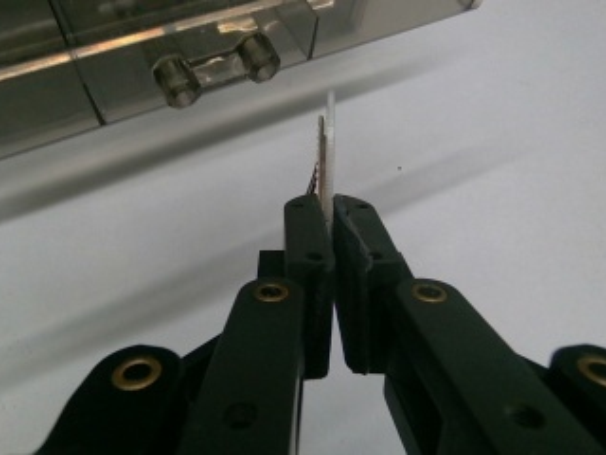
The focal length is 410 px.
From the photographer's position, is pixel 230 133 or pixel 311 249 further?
pixel 230 133

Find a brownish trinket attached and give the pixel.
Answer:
(326, 156)

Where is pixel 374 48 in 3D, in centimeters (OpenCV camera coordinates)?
(4.2, -10.5, 24.2)

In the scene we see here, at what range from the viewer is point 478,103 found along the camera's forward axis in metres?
0.232

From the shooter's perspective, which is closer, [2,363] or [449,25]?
[2,363]

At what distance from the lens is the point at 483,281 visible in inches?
7.40

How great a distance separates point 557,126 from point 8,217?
283 mm

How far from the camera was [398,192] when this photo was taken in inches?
8.00

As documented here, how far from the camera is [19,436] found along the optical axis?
5.66 inches

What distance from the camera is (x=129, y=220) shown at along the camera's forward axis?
18.3 centimetres

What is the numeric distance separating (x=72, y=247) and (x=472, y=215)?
18.5cm

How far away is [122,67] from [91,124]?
0.022m

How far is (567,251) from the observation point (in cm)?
19.9

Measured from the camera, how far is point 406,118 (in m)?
0.222

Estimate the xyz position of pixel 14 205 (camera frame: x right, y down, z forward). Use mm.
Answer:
(-129, -10, 180)

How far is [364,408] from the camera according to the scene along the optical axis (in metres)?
0.160

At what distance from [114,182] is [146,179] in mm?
15

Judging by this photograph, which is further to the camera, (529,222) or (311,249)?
(529,222)
